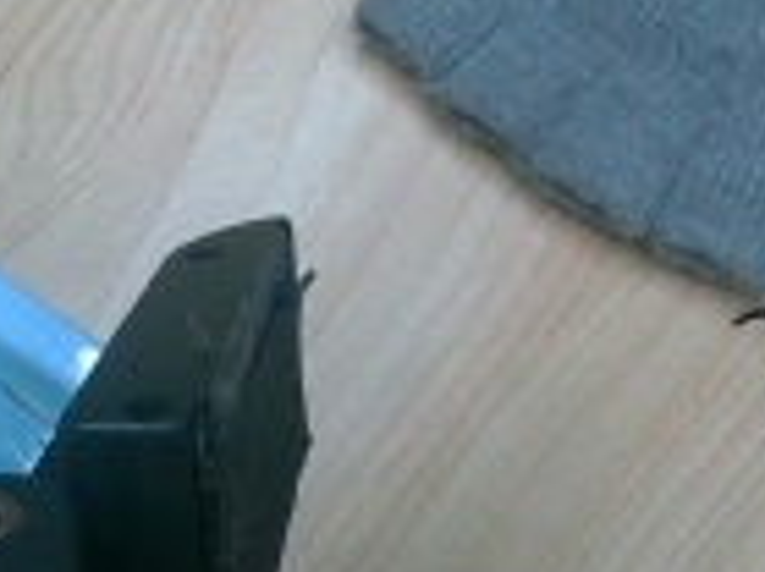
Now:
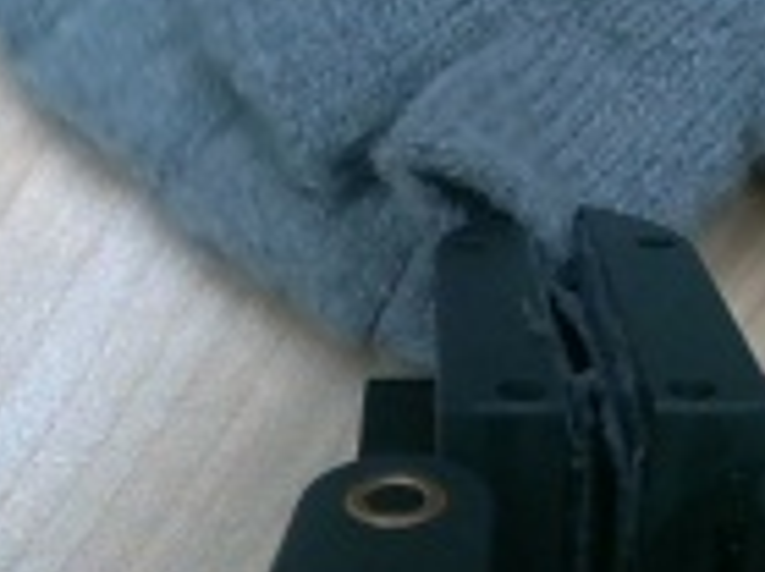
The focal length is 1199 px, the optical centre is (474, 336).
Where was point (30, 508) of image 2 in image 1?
[450, 329]
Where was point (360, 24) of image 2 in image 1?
[626, 73]
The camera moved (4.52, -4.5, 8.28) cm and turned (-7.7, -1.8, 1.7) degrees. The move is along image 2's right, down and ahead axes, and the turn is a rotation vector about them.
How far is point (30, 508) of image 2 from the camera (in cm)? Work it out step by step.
Match in image 1: (450, 329)
Lens distortion: small
Corrected for the turn = (450, 329) rotated by (7.7, 1.8, -1.7) degrees = (485, 167)
Disparity in x = 485 − 30 = 455 px
Pixels from centre = 485 − 474 = 11 px
Depth = (focal length × move right − pixels from centre × move ahead) ÷ disparity = (1199 × 4.52 − 11 × 8.28) ÷ 455 = (5419.48 − 91.08) ÷ 455 = 5328.4 ÷ 455 = 11.7 cm
